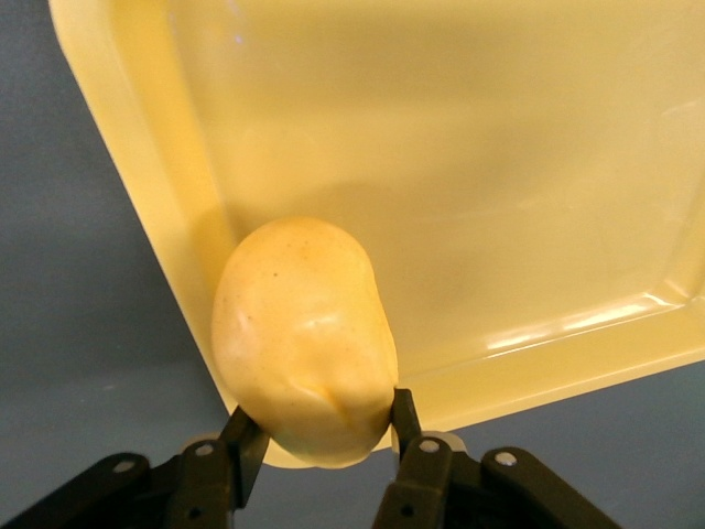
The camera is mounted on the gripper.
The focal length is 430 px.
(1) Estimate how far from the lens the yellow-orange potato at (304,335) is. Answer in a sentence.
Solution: In this image, the depth of the yellow-orange potato at (304,335) is roughly 12.4 centimeters.
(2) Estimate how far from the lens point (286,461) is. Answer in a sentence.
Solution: In this image, the depth of point (286,461) is roughly 23.6 centimeters.
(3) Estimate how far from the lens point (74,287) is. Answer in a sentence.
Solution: In this image, the depth of point (74,287) is roughly 18.9 centimeters.
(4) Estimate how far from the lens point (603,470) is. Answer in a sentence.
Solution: In this image, the depth of point (603,470) is roughly 42.1 centimeters.
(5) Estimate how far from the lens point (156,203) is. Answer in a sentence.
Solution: In this image, the depth of point (156,203) is roughly 14.9 centimeters.
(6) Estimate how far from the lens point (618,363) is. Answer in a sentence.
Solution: In this image, the depth of point (618,363) is roughly 26.7 centimeters.
